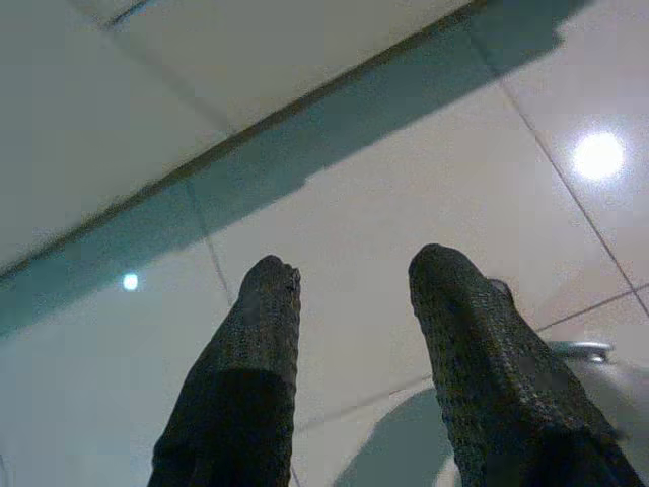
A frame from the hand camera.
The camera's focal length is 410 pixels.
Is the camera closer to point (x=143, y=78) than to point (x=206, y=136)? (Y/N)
Y
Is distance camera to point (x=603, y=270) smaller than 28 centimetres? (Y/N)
N
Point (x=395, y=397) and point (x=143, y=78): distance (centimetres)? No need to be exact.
57
